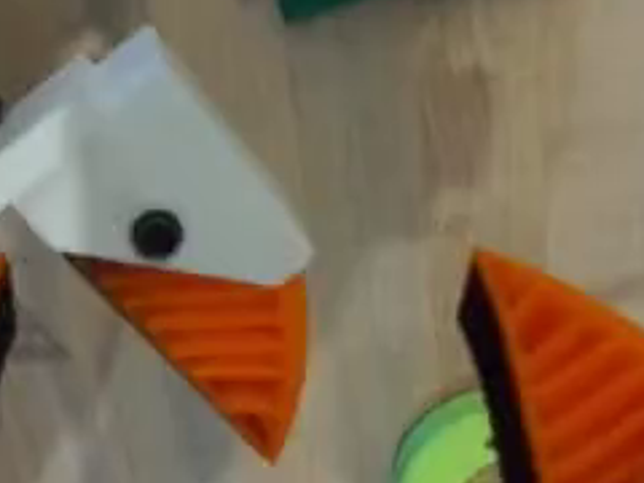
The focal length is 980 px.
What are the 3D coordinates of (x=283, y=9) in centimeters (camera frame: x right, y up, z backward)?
(-1.4, 7.8, -33.2)

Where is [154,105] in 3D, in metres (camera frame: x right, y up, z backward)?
(-0.030, 0.024, -0.176)

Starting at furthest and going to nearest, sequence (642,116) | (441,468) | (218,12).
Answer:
(441,468)
(642,116)
(218,12)

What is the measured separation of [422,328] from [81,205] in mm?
242

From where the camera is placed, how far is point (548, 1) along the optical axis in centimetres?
35.3

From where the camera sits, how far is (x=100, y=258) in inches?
7.60

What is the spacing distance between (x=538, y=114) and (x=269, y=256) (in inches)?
7.97

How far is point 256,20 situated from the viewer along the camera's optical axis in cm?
34.2

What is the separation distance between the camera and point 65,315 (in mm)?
381

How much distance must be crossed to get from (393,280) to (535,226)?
57 mm

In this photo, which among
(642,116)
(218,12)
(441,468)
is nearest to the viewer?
(218,12)

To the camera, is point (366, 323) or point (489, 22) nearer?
point (489, 22)

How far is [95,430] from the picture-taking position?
40.5 centimetres

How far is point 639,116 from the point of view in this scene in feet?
1.231

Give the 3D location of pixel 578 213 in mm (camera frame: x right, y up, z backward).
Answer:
(96, 10, -388)

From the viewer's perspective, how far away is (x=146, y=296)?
19.9 cm

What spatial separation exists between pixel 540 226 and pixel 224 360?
0.688ft

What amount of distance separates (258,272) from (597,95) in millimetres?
215

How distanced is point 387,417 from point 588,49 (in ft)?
0.546

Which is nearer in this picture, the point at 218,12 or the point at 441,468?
the point at 218,12

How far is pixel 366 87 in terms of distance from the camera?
1.173ft

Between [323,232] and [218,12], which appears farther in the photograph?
[323,232]

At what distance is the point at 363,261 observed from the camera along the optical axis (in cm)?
38.7
